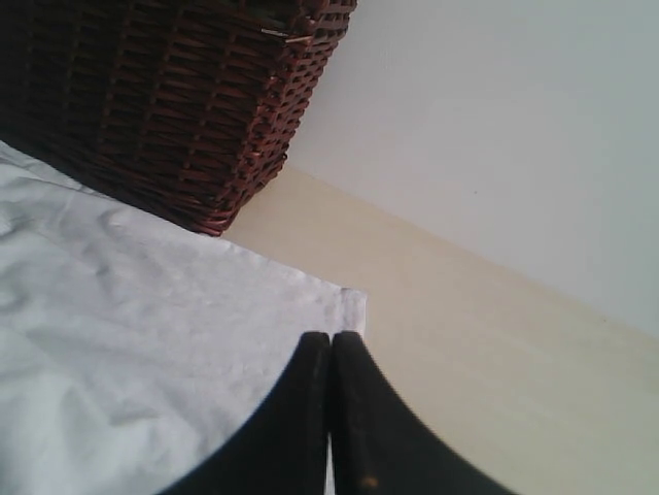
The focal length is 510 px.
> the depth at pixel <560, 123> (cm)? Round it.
59 cm
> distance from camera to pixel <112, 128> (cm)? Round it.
44 cm
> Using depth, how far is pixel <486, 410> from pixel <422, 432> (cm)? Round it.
39 cm
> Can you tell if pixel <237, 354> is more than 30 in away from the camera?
No
